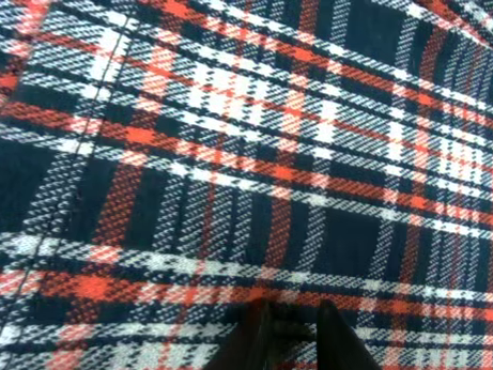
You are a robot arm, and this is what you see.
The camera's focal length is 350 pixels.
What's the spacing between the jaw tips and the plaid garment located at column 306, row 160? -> Estimated at 6.9 cm.
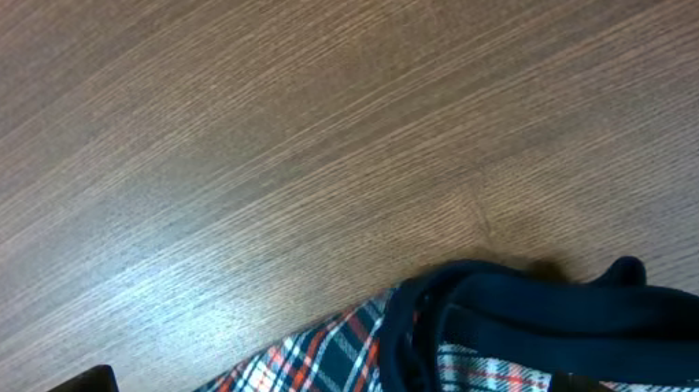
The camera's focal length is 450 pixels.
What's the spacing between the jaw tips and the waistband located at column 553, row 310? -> Estimated at 14.2 cm.
